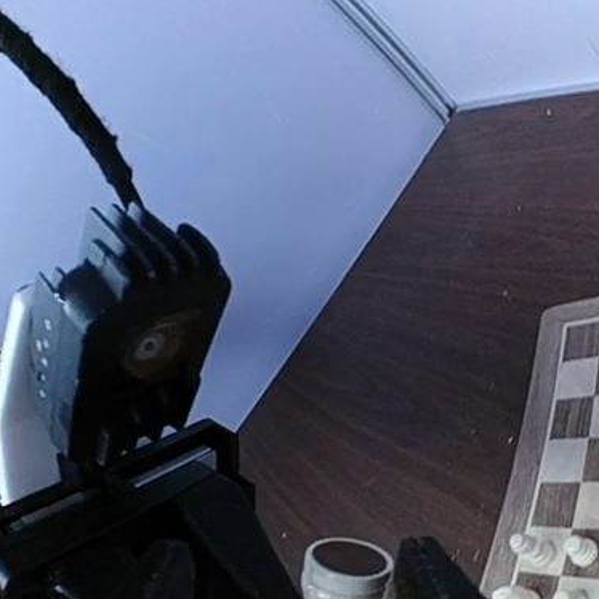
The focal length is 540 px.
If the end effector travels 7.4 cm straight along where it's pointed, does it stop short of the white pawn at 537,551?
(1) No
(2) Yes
(2)
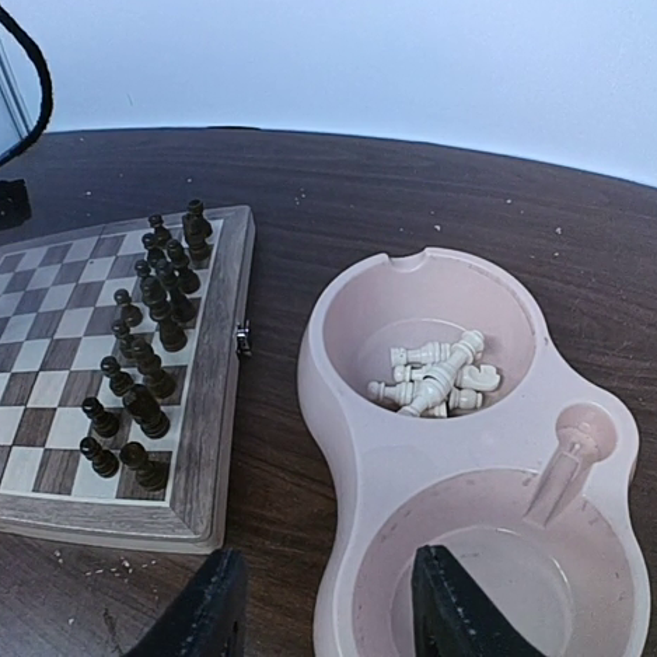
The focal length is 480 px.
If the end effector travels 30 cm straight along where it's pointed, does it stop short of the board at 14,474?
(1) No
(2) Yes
(1)
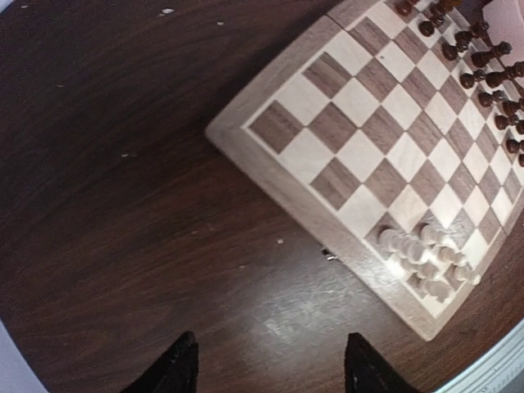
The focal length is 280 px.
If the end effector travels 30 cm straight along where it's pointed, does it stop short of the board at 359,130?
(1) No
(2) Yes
(1)
